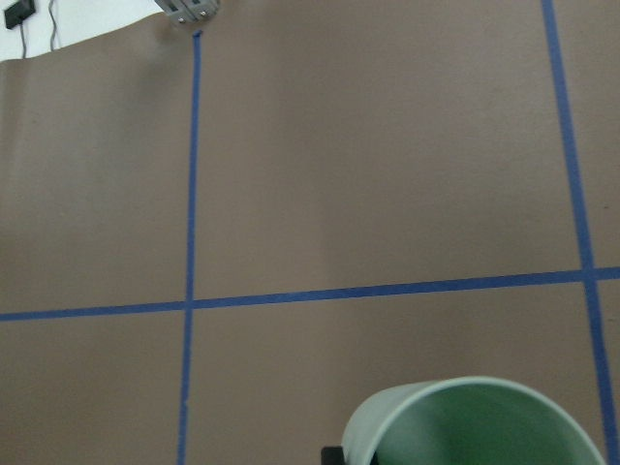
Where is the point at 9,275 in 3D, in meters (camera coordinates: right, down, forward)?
(-0.429, 0.064, 0.635)

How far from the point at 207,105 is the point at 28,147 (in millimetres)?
316

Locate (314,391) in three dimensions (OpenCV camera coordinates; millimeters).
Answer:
(4, 160, 444)

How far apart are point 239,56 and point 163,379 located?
401mm

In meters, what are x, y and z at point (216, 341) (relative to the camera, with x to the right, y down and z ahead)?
(-0.105, 0.124, 0.500)

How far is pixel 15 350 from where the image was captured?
0.597m

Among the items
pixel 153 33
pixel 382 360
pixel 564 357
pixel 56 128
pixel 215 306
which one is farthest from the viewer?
pixel 56 128

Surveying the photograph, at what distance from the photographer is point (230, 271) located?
51.4 centimetres

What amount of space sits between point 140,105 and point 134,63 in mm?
69

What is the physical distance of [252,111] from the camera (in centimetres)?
54.9

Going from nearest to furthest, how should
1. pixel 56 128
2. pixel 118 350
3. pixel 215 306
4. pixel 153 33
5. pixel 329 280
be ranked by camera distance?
1. pixel 329 280
2. pixel 215 306
3. pixel 118 350
4. pixel 153 33
5. pixel 56 128

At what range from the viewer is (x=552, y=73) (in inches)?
16.42

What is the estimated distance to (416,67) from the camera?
0.472m

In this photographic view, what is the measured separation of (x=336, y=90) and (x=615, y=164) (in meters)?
0.281

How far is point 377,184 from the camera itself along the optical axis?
0.462 metres

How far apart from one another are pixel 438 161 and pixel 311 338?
0.719 feet

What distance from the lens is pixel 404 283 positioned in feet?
1.414

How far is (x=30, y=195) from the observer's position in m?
0.656

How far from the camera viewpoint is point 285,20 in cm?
55.0

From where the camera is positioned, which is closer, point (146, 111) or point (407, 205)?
point (407, 205)

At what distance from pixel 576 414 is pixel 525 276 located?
116mm

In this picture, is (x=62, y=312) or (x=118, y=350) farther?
(x=62, y=312)
